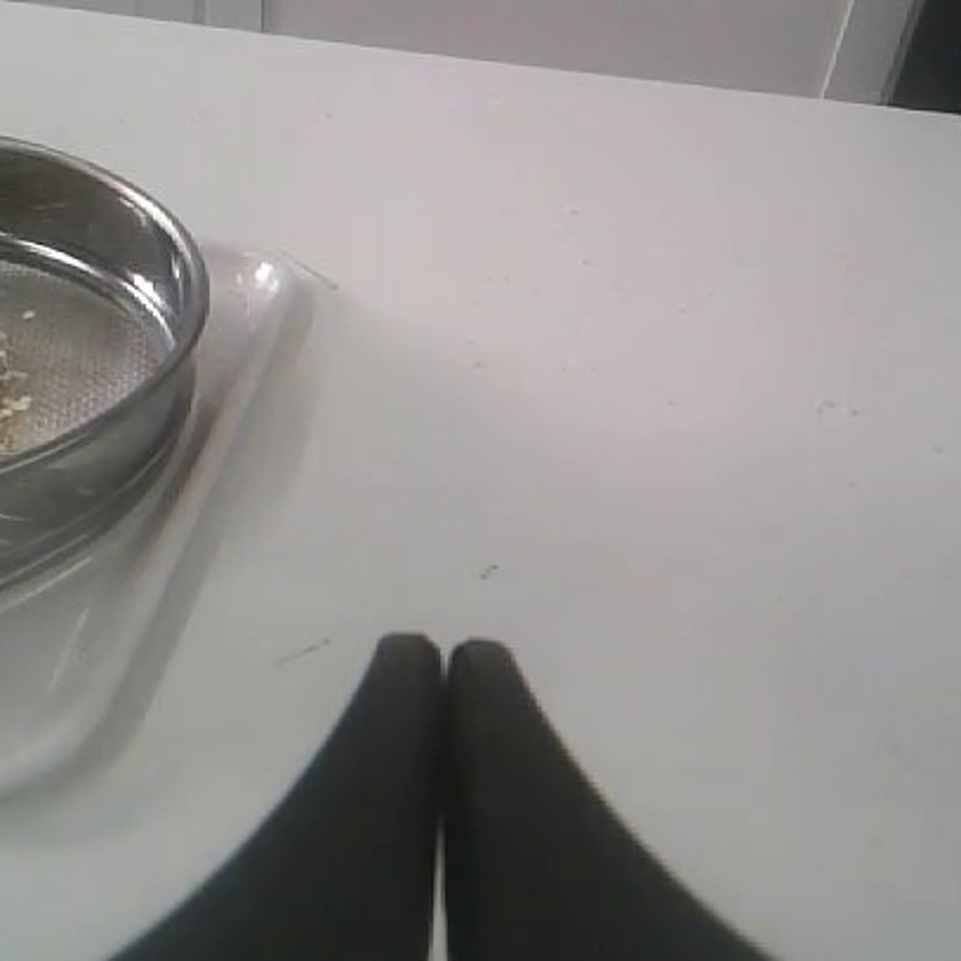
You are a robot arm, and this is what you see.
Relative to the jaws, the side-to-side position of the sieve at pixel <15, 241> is 15.4 centimeters to the left.
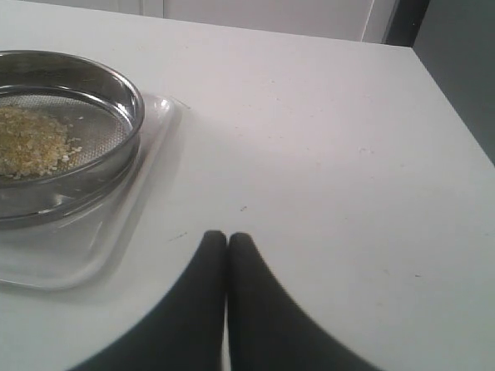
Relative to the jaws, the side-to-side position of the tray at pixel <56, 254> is 12.0 centimeters to the left.
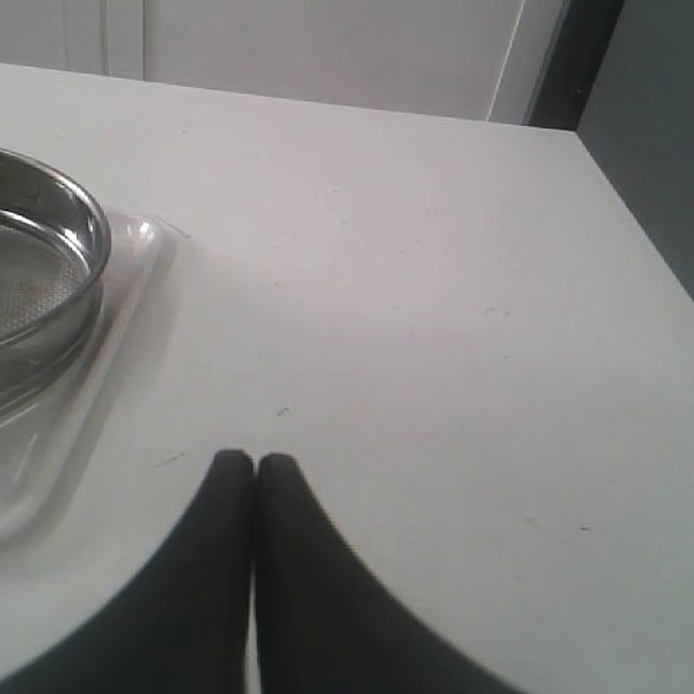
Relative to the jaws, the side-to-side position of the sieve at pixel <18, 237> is 13.8 centimeters to the left.
